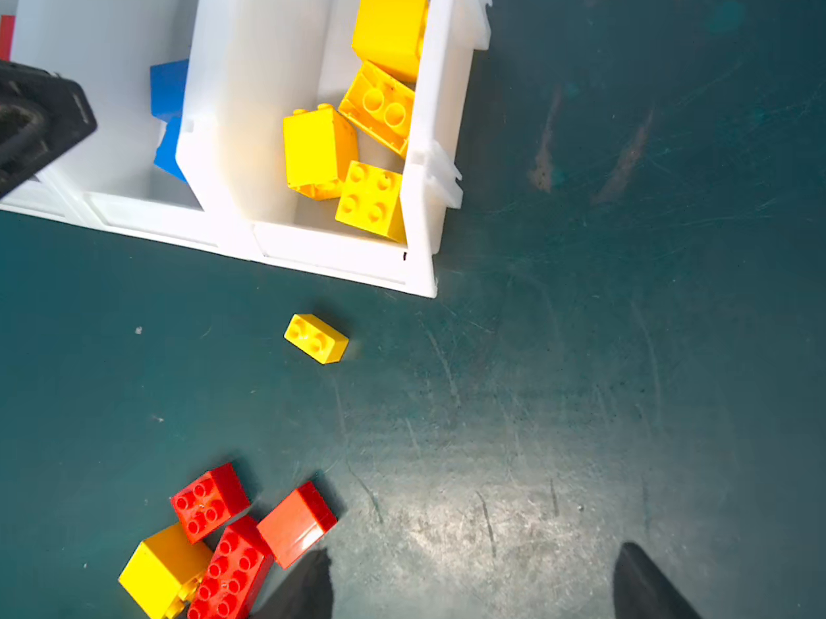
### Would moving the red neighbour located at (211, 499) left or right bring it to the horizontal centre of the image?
right

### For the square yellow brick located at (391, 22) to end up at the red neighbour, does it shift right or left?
left

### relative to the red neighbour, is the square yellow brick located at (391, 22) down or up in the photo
up

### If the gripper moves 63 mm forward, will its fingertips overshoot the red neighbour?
nope

